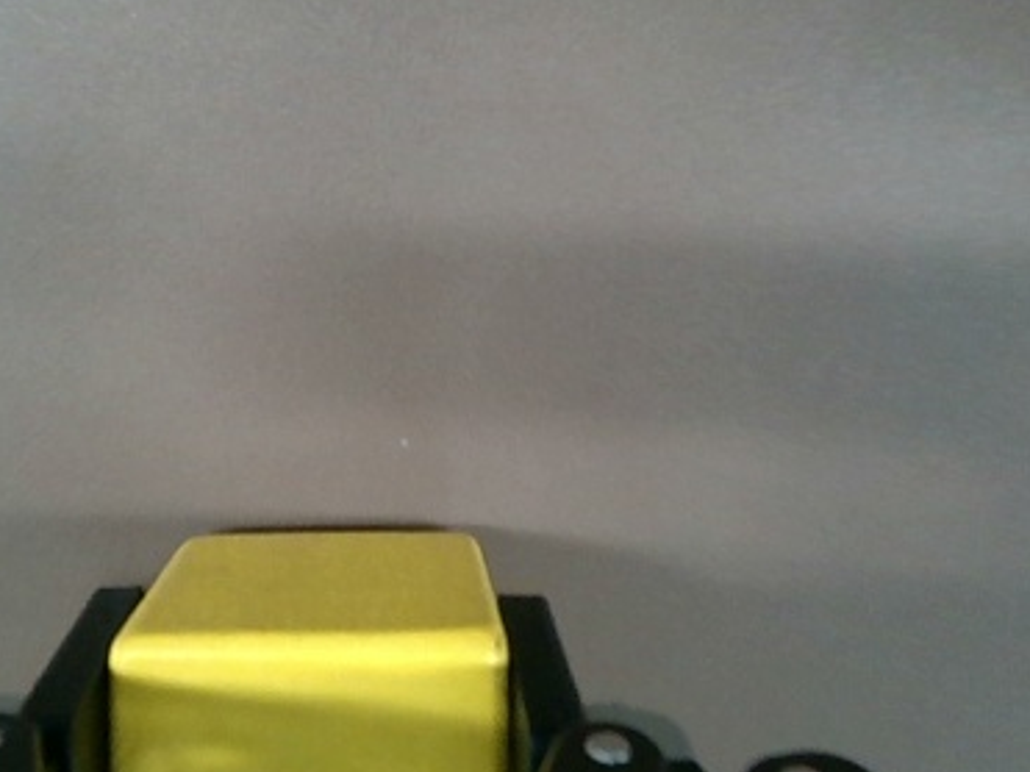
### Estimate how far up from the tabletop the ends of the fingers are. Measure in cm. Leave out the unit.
2.2

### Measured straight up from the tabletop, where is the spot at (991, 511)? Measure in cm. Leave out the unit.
0.0

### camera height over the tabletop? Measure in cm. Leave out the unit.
17.7

